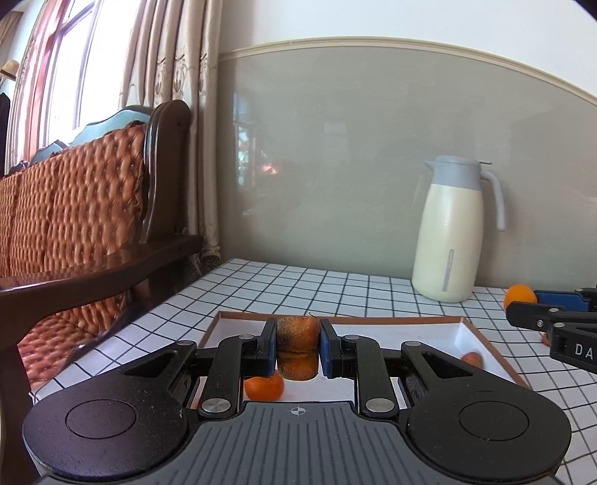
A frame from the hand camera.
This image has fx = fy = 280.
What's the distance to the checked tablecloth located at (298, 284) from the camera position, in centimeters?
55.7

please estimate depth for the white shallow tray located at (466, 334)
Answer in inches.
12.4

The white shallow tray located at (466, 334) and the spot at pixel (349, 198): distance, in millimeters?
406

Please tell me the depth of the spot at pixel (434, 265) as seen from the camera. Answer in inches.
18.7

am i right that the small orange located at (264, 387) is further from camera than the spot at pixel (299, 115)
No.

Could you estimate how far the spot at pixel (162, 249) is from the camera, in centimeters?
51.3

